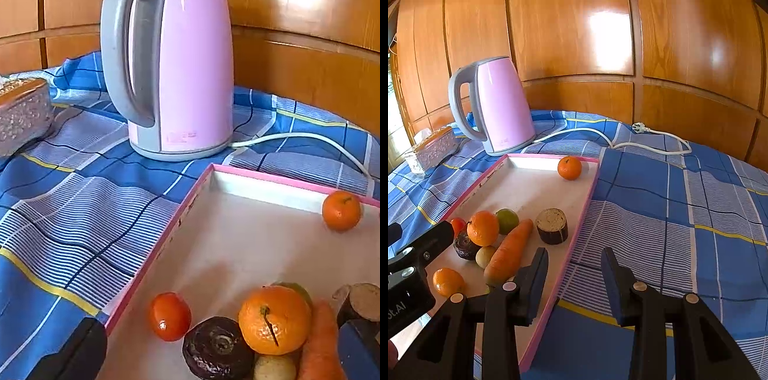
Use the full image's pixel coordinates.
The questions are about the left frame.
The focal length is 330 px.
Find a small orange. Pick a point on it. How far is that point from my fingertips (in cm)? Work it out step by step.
Where the fingertips would meet: at (220, 315), depth ~ 13.1 cm
Small orange: at (341, 210), depth ~ 28.7 cm
Forward = object depth - fingertip depth = 28.7 - 13.1 = 15.6 cm
Right of the fingertips ~ 11.0 cm
Down from the fingertips ~ -5.3 cm
Total distance = sqrt(forward**2 + right**2 + down**2) = sqrt(15.6**2 + 11.0**2 + (-5.3)**2) = 19.8 cm
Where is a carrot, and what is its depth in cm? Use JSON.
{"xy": [318, 365], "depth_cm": 16.4}
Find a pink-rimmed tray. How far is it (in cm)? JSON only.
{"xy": [144, 280], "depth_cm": 21.3}
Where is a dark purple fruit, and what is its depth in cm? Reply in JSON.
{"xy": [218, 349], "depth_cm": 17.4}
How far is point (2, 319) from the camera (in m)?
0.193
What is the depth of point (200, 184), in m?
0.310
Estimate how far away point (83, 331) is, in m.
0.090
